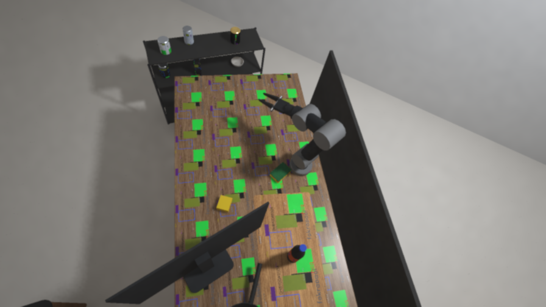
The camera's distance to the bottle at (296,253) comes out to 1.3 m.
In camera coordinates, the block at (224,203) has a depth of 1.5 m.
Between the monitor at (189,264) and the sponge at (280,172), the greater distance from the camera belongs to the sponge.
